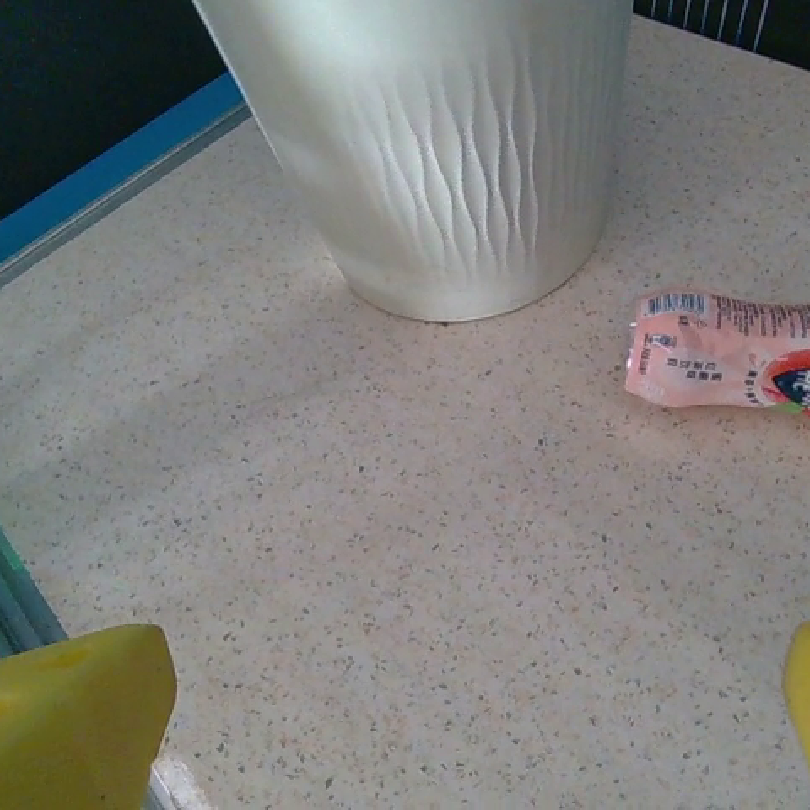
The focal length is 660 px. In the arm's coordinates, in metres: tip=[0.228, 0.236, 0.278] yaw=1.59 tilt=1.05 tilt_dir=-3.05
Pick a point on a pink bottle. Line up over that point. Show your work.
Pink bottle: pixel (793, 358)
Spot straight below the gripper: (545, 788)
Offset right in the image ≈ 0.150 m
Offset up in the image ≈ 0.197 m
Image right, in the arm's axes = (cos(yaw), sin(yaw)) = (cos(1.59), sin(1.59)) = (-0.019, 1.000)
Image up, in the arm's axes = (-sin(yaw), cos(yaw)) = (-1.000, -0.019)
Move = offset right * image right + offset up * image up = 0.150 * (-0.019, 1.000) + 0.197 * (-1.000, -0.019) = (-0.200, 0.146) m
Target = tip + move = (0.228, 0.236) + (-0.200, 0.146) = (0.028, 0.382) m
Distance to move = sqrt((-0.200)^2 + 0.146^2) = 0.248 m
Lined up already (within 0.02 m)? 0.248 >= 0.02, so no
